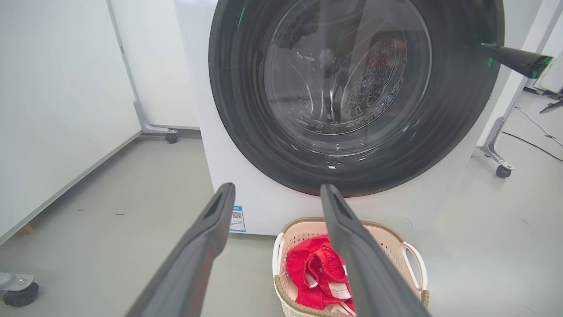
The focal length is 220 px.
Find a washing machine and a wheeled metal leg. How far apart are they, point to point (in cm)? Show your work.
Washing machine: pixel (343, 85), depth ≈ 42.1 cm
Wheeled metal leg: pixel (505, 168), depth ≈ 91.8 cm
Offset across the image ≈ 89.0 cm
Depth offset = 91.8 - 42.1 = 49.7 cm
Total distance = sqrt(offset across the image^2 + depth offset^2) = sqrt(89.0^2 + 49.7^2) = 101.9 cm
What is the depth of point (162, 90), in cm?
107.6
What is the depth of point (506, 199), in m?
0.81
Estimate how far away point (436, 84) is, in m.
0.35
